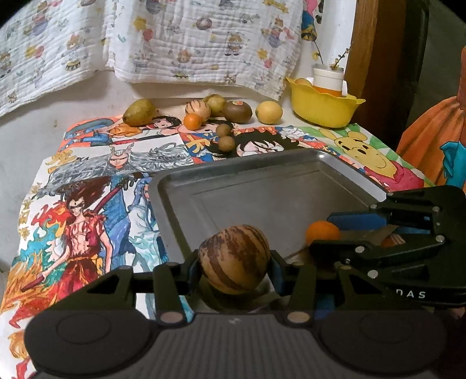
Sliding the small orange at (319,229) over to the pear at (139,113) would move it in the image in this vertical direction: up.
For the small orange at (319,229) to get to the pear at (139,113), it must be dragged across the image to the left.
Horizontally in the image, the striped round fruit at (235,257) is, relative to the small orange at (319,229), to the left.
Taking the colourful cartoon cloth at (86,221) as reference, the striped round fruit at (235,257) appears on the right side in the photo.
